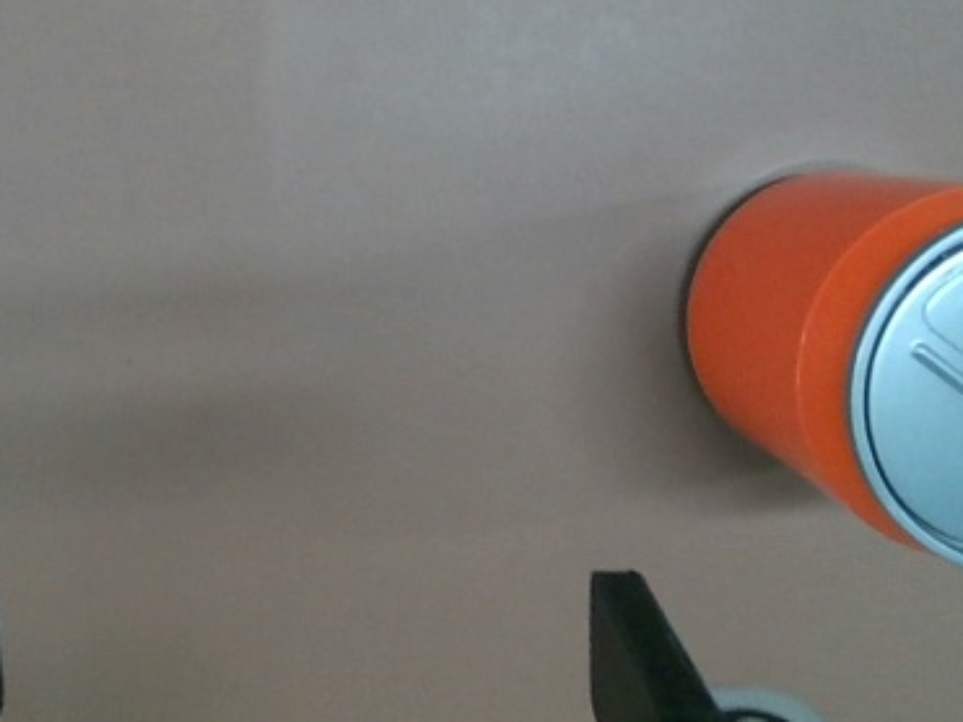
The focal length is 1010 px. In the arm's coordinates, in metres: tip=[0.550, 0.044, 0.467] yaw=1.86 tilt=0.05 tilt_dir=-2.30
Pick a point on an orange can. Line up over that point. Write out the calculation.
Orange can: pixel (959, 354)
Spot straight below the gripper: (358, 262)
Offset right in the picture ~ 0.265 m
Offset up in the picture ~ -0.020 m
Picture right, in the arm's axes = (cos(yaw), sin(yaw)) = (cos(1.86), sin(1.86)) = (-0.285, 0.958)
Picture up, in the arm's axes = (-sin(yaw), cos(yaw)) = (-0.958, -0.285)
Move = offset right * picture right + offset up * picture up = 0.265 * (-0.285, 0.958) + (-0.020) * (-0.958, -0.285) = (-0.056, 0.260) m
Target = tip + move = (0.550, 0.044) + (-0.056, 0.260) = (0.494, 0.304) m
Length of the move = sqrt((-0.056)**2 + 0.260**2) = 0.266 m
Lined up already (within 0.02 m)? 0.266 >= 0.02, so no
